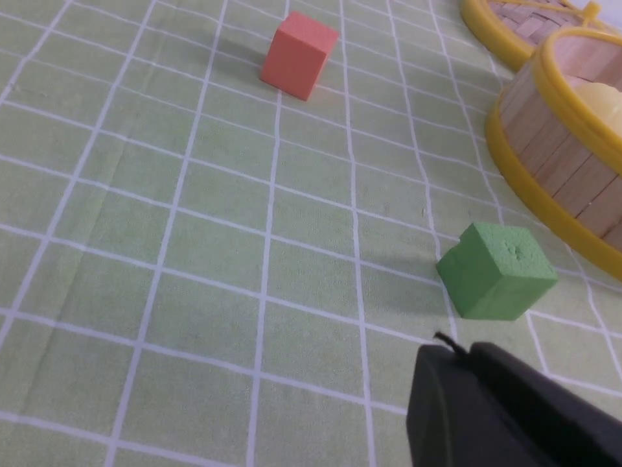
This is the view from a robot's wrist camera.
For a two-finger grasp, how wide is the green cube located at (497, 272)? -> 5.3 cm wide.
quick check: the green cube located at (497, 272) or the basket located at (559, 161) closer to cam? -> Should be the green cube.
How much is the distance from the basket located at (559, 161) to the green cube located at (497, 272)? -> Roughly 13.2 cm in a straight line.
